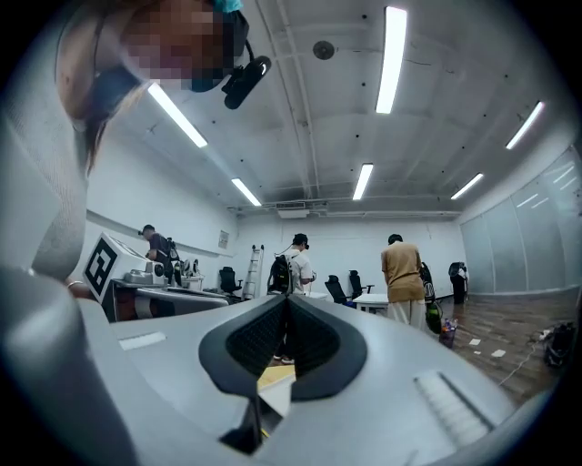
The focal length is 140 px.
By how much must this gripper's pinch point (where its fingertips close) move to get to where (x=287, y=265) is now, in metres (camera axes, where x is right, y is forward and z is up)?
(-0.008, 1.321, -0.331)

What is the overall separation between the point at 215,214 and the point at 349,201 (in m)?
3.877

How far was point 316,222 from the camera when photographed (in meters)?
3.977

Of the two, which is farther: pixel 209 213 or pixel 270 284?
pixel 209 213

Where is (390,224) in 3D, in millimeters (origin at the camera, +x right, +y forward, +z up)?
(2827, 3319, 135)

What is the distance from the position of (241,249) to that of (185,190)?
250.1cm

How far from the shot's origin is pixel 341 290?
252.3 centimetres

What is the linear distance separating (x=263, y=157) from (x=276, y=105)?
1140mm

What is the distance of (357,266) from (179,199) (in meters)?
4.665

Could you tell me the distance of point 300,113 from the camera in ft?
5.802

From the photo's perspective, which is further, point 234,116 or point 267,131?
point 267,131

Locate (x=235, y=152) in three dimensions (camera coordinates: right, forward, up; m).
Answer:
(-1.095, 2.462, 1.554)

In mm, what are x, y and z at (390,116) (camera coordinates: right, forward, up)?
(1738, 1630, 1927)

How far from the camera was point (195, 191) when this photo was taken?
305.0 centimetres

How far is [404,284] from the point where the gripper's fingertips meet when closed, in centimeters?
131.5

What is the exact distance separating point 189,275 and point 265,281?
6.887ft

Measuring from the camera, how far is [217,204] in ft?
12.579

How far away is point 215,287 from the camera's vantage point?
3.625 meters

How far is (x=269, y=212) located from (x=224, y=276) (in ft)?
8.056

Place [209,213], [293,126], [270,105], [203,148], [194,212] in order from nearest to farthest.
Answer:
[270,105], [293,126], [203,148], [194,212], [209,213]

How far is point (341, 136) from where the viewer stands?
2189 mm

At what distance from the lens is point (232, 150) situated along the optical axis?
7.908 feet

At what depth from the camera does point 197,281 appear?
2.697 metres

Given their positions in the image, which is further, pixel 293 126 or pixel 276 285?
pixel 293 126

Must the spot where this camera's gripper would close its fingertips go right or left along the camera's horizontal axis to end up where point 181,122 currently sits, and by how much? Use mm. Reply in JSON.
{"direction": "left", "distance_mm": 1380}

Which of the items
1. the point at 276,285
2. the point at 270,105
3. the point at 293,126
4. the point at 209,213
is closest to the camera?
the point at 276,285

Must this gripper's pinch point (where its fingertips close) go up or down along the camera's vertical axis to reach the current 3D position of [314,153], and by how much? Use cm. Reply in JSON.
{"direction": "up", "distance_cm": 149.8}
